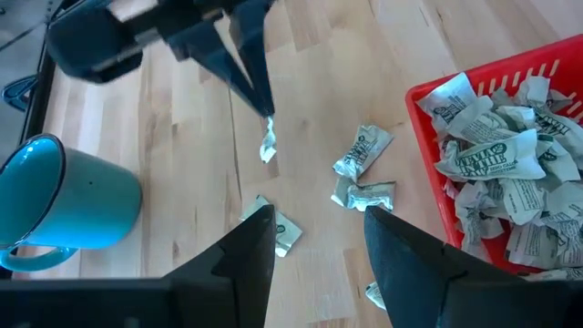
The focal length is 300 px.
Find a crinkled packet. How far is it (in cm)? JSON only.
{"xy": [373, 139], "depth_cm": 25.4}
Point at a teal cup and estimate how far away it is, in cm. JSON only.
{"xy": [71, 195], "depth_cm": 26.7}
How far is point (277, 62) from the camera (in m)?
0.33
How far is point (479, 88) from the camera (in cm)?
19.4
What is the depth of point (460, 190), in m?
0.19
